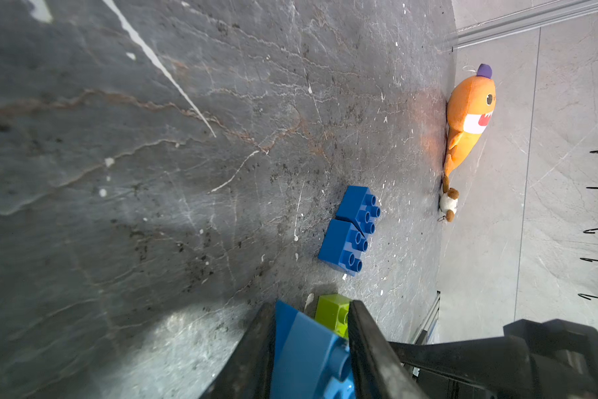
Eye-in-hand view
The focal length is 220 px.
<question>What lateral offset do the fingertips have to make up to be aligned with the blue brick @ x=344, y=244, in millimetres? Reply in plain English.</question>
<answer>Laterally, the blue brick @ x=344, y=244 lies away from the gripper tips by 24 mm right.</answer>
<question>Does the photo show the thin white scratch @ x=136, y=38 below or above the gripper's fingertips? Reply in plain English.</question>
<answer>In the photo, the thin white scratch @ x=136, y=38 is above the gripper's fingertips.</answer>
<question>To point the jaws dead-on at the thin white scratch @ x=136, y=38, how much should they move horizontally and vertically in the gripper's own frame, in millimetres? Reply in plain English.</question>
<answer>The in-plane displacement from the gripper axis to the thin white scratch @ x=136, y=38 amounts to 60 mm left and 97 mm up.</answer>
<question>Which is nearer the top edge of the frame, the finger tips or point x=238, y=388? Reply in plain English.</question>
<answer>The finger tips are nearer the top of the frame than point x=238, y=388.</answer>
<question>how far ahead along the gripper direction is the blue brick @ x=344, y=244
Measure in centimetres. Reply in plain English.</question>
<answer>Projected onto the approach axis, the distance from the fingertips to the blue brick @ x=344, y=244 comes to 6.6 cm.</answer>
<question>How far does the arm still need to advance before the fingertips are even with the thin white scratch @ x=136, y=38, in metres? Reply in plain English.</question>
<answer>Counting only the direction the gripper points, the thin white scratch @ x=136, y=38 is ahead of the jaw tips by 0.029 m.</answer>
